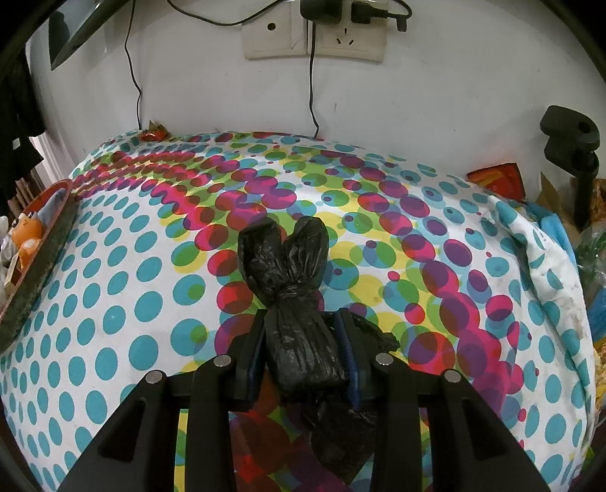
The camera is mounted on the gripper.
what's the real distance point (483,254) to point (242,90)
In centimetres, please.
33.9
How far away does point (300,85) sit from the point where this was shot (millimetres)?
228
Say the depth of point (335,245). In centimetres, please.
16.4
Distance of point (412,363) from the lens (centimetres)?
10.9
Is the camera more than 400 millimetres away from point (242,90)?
No
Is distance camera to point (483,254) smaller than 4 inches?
No
